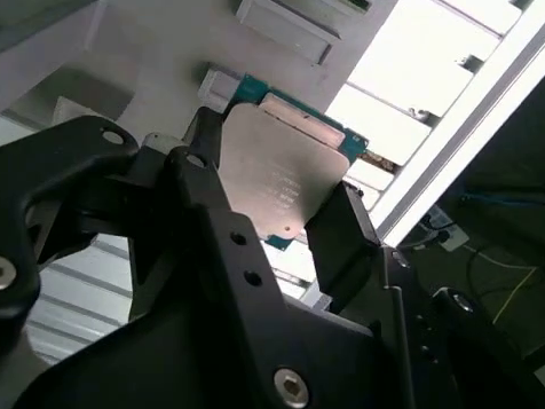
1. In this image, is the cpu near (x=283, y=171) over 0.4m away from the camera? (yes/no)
No.
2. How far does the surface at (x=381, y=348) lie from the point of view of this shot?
0.094m.
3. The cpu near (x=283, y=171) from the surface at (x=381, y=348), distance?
0.071m.
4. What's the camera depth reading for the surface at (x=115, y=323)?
0.395m.
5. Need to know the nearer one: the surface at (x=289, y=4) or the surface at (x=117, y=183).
The surface at (x=117, y=183).
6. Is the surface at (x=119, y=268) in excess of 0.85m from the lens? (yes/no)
No.
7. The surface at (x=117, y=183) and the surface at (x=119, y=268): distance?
0.278m.
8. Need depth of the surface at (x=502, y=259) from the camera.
1.414m.
